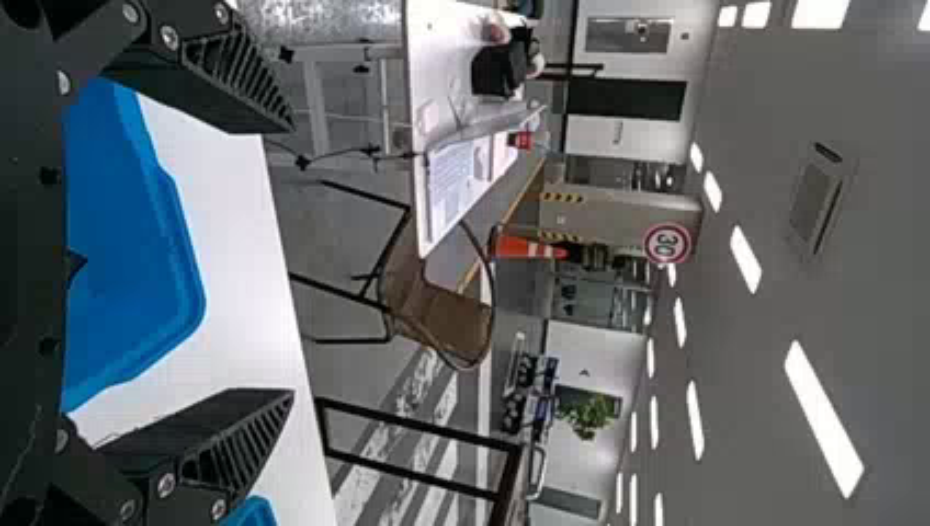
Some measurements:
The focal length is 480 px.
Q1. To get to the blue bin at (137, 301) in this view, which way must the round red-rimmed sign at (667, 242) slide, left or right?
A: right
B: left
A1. B

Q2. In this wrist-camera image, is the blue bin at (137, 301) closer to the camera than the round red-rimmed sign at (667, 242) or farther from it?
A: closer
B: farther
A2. A

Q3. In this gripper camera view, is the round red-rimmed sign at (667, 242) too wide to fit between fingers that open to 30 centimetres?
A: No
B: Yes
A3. B

